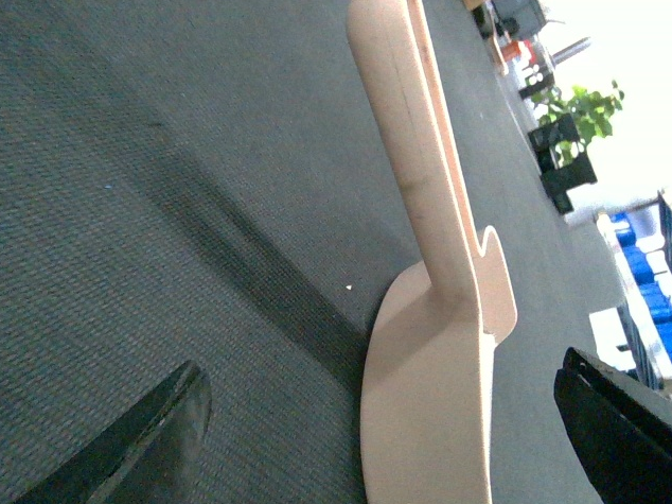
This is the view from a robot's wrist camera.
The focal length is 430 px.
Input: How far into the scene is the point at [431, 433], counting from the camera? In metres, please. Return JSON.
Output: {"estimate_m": 0.161}
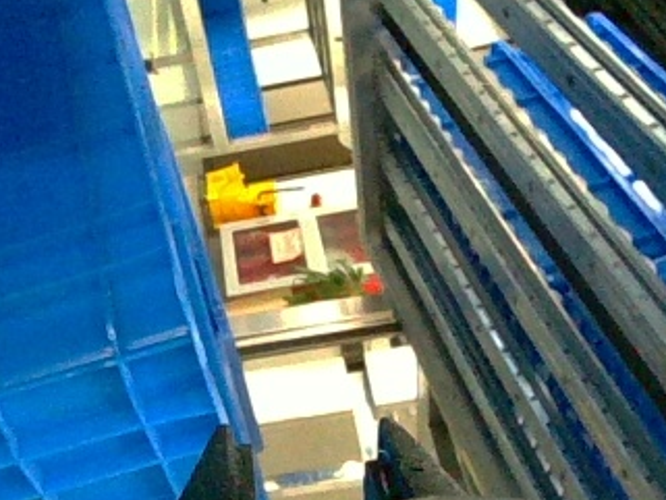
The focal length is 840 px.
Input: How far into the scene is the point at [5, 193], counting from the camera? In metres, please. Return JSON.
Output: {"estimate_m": 0.345}
